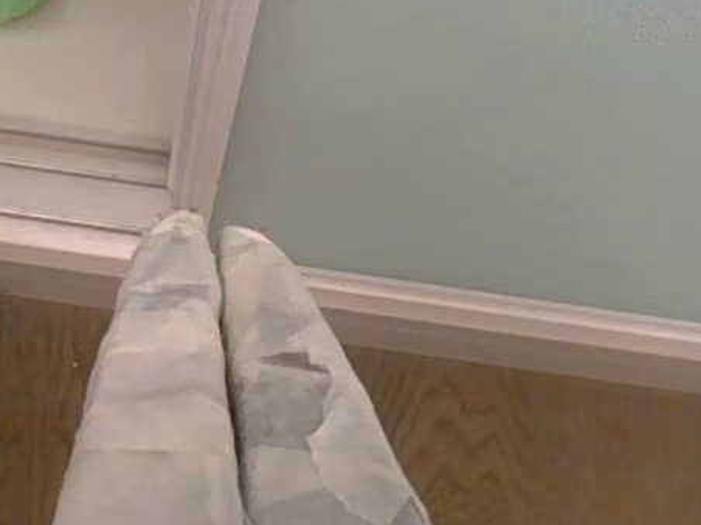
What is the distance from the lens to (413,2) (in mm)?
468

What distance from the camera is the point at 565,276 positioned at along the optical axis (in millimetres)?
685

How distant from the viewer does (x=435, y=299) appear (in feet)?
2.335

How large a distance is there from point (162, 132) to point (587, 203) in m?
0.290

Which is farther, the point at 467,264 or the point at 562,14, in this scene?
the point at 467,264

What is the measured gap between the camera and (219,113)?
1.735 ft

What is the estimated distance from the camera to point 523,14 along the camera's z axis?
477 millimetres

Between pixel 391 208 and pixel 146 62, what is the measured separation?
241 mm

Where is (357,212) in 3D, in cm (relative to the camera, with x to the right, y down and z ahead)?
(0.1, -2.9, 62.2)

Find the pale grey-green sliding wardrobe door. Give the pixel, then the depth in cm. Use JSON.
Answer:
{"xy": [672, 25], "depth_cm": 48.7}

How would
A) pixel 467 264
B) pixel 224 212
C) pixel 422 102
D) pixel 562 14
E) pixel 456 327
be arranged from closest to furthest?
pixel 562 14 → pixel 422 102 → pixel 224 212 → pixel 467 264 → pixel 456 327

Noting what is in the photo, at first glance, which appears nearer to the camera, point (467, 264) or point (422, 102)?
point (422, 102)

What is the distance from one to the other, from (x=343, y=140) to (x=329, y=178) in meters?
0.036

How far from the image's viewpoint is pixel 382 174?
0.585 m

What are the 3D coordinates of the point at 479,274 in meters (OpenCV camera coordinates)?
(0.079, 0.009, 0.687)

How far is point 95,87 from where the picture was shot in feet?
2.356

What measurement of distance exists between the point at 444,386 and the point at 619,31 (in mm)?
346

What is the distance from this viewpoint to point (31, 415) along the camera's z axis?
67.9 centimetres
